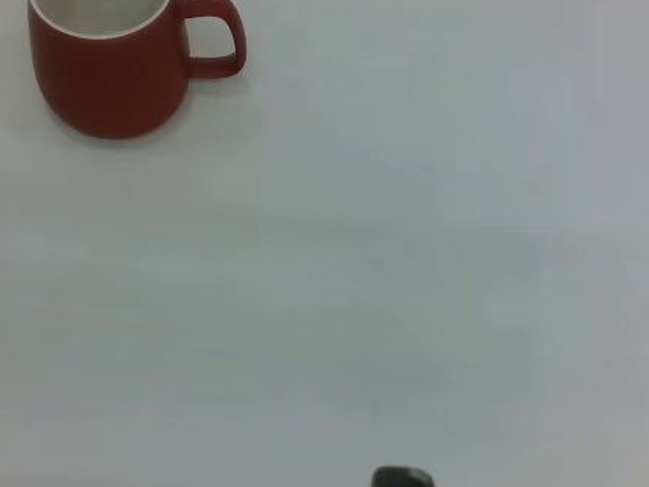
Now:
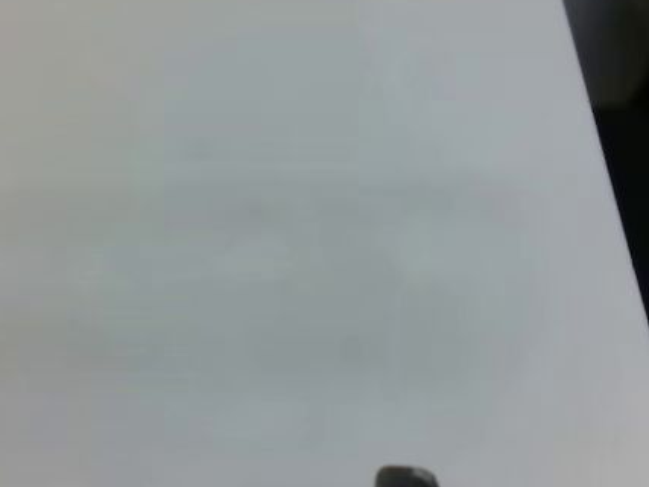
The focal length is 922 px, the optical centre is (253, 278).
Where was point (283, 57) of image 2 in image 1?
[387, 89]
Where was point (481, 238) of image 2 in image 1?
[559, 293]
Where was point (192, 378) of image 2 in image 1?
[255, 385]
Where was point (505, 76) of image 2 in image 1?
[604, 139]
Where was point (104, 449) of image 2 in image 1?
[161, 441]
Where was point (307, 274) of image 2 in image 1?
[382, 303]
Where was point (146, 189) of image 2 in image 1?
[236, 197]
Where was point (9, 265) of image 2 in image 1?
[96, 250]
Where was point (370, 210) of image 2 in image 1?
[452, 250]
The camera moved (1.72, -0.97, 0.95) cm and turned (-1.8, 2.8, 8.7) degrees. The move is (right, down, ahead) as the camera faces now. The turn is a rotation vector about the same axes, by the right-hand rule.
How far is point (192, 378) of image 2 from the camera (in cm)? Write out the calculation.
In image 1: (255, 385)
Lens distortion: small
Without the rotation = (255, 385) rotated by (1.8, -2.8, -8.7) degrees = (224, 358)
Disparity in x = 224 - 192 = 32 px
Pixels from centre = 224 - 253 = -29 px
Depth = (focal length · move right - pixels from centre · move ahead) / disparity = (922 · 1.72 - (-29) · 0.95) / 32 = (1585.84 - (-27.55)) / 32 = 1613.39 / 32 = 50.4 cm
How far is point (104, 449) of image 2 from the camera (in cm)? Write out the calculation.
In image 1: (161, 441)
Lens distortion: small
Without the rotation = (161, 441) rotated by (1.8, -2.8, -8.7) degrees = (140, 428)
Disparity in x = 140 - 104 = 36 px
Pixels from centre = 140 - 253 = -113 px
Depth = (focal length · move right - pixels from centre · move ahead) / disparity = (922 · 1.72 - (-113) · 0.95) / 36 = (1585.84 - (-107.35)) / 36 = 1693.19 / 36 = 47.0 cm
